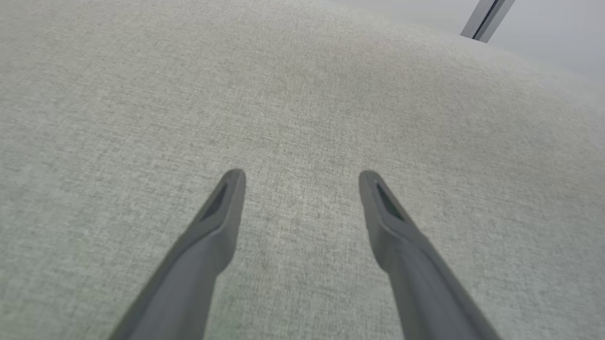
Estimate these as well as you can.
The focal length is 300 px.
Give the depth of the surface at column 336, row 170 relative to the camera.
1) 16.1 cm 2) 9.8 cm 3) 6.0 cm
1
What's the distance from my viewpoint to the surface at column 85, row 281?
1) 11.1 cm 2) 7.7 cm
1
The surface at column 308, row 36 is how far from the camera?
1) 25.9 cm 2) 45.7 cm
1
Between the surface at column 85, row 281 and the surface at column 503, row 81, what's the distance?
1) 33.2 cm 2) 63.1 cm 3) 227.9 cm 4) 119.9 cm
1
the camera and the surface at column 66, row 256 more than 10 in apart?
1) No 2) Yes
1
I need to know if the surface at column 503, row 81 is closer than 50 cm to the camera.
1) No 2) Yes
2
